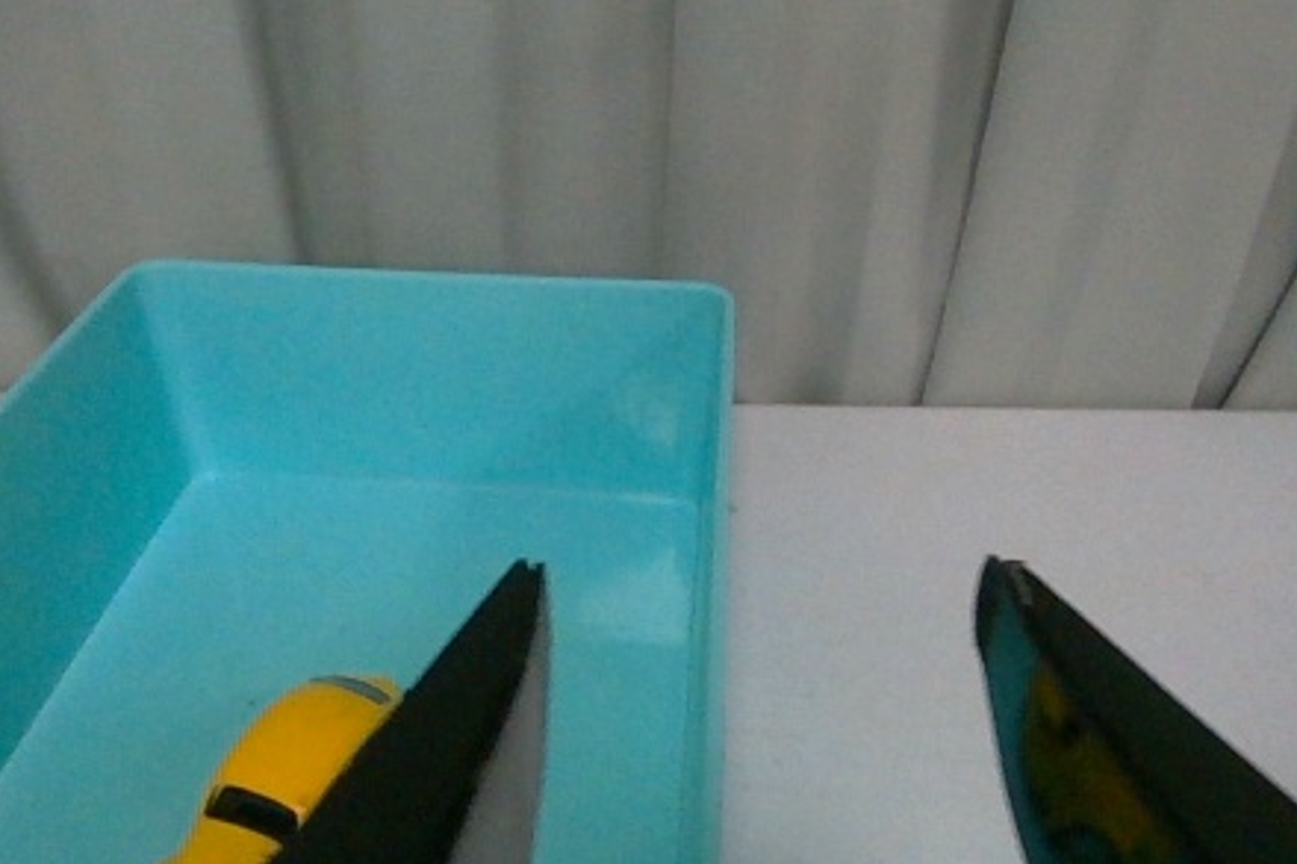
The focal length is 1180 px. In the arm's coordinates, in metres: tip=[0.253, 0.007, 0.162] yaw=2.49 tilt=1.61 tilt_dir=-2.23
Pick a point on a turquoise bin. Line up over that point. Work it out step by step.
Turquoise bin: at (263, 479)
Where the gripper would land: below the picture
Offset right in the picture ≈ -0.164 m
Offset up in the picture ≈ 0.338 m
Picture right, in the arm's axes = (cos(yaw), sin(yaw)) = (cos(2.49), sin(2.49)) = (-0.795, 0.606)
Picture up, in the arm's axes = (-sin(yaw), cos(yaw)) = (-0.606, -0.795)
Move = offset right · picture right + offset up · picture up = -0.164 · (-0.795, 0.606) + 0.338 · (-0.606, -0.795) = (-0.074, -0.368) m
Target = tip + move = (0.253, 0.007) + (-0.074, -0.368) = (0.179, -0.361) m
Length of the move = √((-0.074)² + (-0.368)²) = 0.375 m
Lined up before moving (within 0.02 m)? 0.375 ≥ 0.02, so no
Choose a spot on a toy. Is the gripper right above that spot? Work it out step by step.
Toy: at (302, 744)
Where the gripper would land: below the picture
Offset right in the picture ≈ -0.100 m
Offset up in the picture ≈ 0.161 m
Picture right, in the arm's axes = (cos(yaw), sin(yaw)) = (cos(2.49), sin(2.49)) = (-0.795, 0.606)
Picture up, in the arm's axes = (-sin(yaw), cos(yaw)) = (-0.606, -0.795)
Move = offset right · picture right + offset up · picture up = -0.100 · (-0.795, 0.606) + 0.161 · (-0.606, -0.795) = (-0.018, -0.189) m
Target = tip + move = (0.253, 0.007) + (-0.018, -0.189) = (0.235, -0.182) m
Length of the move = √((-0.018)² + (-0.189)²) = 0.190 m
Lined up (within 0.02 m)? 0.190 ≥ 0.02, so no
